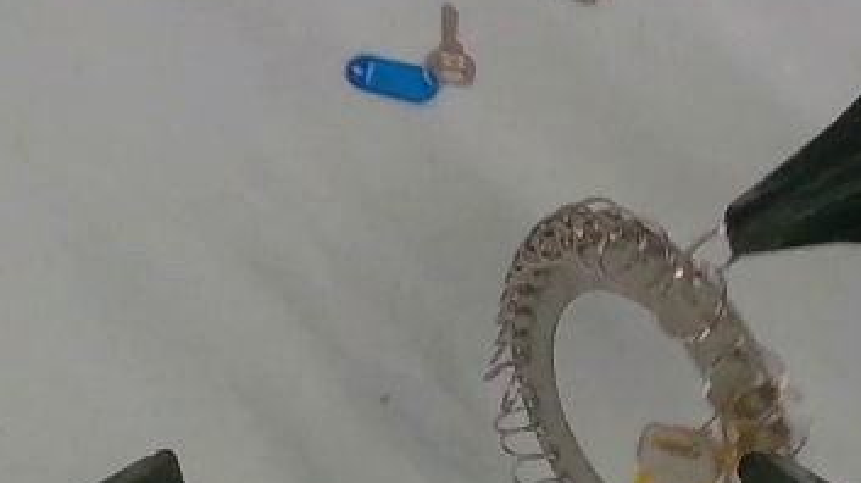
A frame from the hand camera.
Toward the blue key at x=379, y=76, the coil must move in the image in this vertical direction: up.
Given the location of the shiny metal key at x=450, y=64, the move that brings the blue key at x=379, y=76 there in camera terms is 1.4 inches right, 0.5 inches up and 0.7 inches forward.
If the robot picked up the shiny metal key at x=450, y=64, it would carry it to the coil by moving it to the right in the frame.
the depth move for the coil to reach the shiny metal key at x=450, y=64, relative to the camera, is farther
